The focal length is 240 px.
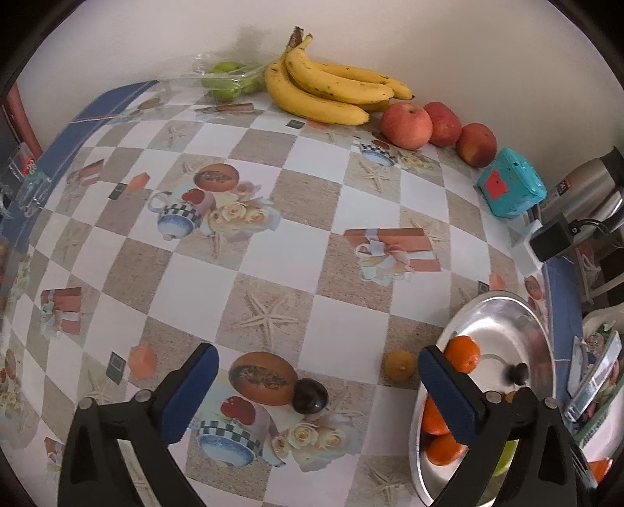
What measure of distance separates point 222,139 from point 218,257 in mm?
163

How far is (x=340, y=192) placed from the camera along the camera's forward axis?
0.781ft

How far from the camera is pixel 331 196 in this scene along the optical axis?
0.234 m

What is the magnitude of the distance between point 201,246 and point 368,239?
0.510ft

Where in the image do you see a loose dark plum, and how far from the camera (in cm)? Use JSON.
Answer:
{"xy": [310, 396], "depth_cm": 14.9}

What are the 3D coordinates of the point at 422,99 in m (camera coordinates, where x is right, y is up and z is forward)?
(0.191, 0.313, 0.312)

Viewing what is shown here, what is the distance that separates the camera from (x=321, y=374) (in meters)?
0.174

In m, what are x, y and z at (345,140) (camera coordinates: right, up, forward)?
(0.038, 0.174, 0.273)

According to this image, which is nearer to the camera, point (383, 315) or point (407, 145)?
point (383, 315)

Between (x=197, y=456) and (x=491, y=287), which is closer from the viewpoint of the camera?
(x=197, y=456)

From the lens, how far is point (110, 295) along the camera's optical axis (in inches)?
6.43

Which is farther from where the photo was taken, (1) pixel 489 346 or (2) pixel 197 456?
(1) pixel 489 346

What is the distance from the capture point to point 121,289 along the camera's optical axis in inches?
6.62

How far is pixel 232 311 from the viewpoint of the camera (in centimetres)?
18.1

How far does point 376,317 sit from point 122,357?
0.742 ft

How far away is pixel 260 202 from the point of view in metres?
0.221

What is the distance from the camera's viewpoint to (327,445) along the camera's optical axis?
15.2 cm

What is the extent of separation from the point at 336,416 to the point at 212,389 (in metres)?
0.098
